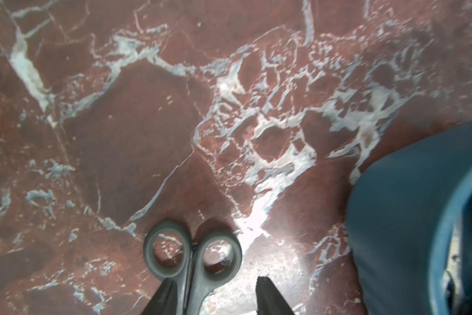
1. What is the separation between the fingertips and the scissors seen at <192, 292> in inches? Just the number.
1.9
